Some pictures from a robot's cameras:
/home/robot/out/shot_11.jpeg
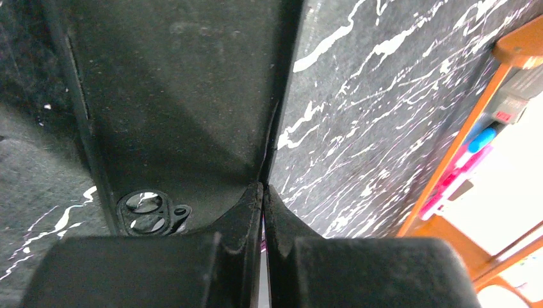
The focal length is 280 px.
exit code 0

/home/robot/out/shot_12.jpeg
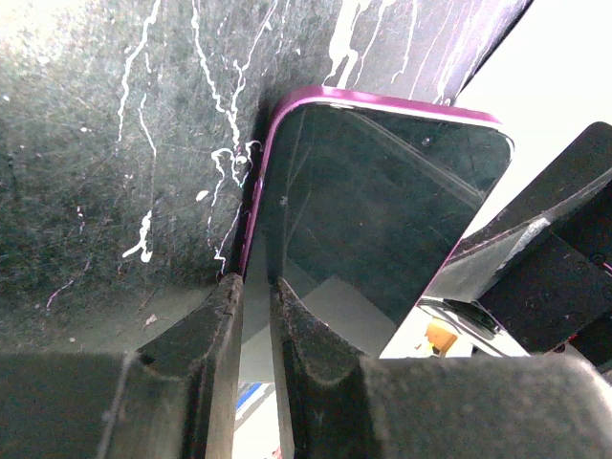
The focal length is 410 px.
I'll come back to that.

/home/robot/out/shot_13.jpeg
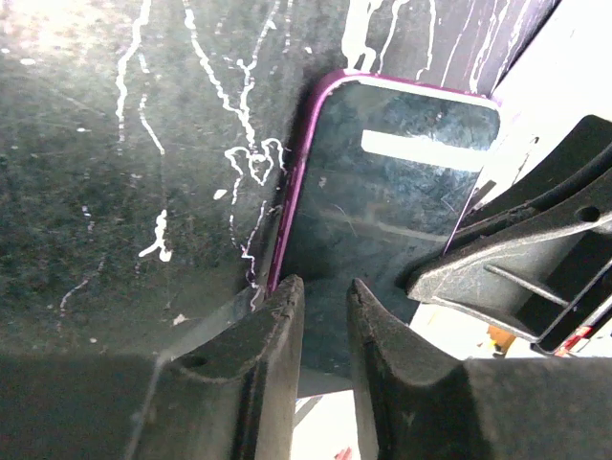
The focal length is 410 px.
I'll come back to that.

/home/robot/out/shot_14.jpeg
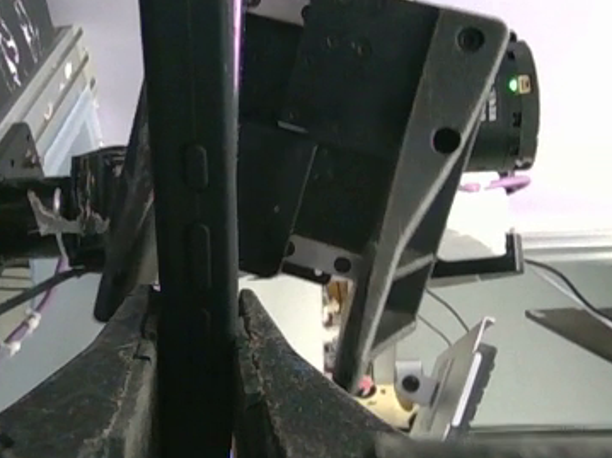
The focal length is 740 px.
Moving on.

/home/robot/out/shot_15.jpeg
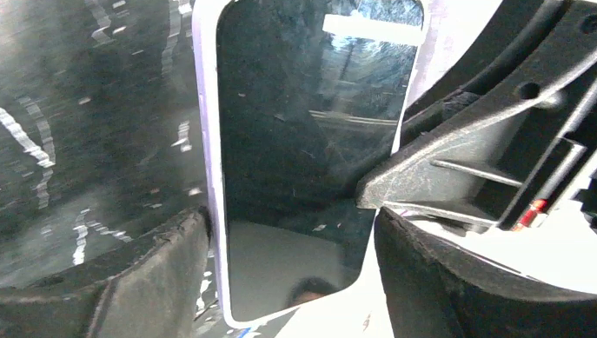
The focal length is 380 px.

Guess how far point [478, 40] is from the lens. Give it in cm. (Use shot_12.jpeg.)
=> 25.6
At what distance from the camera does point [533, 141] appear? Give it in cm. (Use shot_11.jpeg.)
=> 41.5
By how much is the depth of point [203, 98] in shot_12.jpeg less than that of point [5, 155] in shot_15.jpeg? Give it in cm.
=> 3.5
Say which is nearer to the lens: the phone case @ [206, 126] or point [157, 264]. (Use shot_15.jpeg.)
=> point [157, 264]
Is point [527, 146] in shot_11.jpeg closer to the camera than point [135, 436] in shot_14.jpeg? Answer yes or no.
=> no
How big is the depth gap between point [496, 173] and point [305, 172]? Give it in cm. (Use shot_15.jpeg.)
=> 3.1
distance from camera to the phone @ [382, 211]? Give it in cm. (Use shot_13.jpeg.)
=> 14.7
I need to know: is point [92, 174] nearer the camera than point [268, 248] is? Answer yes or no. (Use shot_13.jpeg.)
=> yes
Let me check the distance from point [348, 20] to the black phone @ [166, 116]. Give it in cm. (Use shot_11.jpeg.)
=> 10.4
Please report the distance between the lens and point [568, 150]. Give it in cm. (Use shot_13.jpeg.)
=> 19.3
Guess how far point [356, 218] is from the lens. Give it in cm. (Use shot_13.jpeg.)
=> 14.6
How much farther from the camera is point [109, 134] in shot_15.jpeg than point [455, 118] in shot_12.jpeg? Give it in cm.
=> 3.6
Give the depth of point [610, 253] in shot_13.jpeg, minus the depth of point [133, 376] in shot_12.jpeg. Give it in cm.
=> 13.4
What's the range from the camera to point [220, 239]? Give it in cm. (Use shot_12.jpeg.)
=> 12.7
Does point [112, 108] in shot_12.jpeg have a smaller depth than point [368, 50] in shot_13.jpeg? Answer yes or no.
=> yes
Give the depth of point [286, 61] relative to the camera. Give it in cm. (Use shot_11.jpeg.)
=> 13.2
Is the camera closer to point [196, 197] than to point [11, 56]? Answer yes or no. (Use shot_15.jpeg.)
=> no
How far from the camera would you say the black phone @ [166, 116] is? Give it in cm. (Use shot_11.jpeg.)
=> 11.6
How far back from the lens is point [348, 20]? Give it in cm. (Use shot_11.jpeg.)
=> 14.3
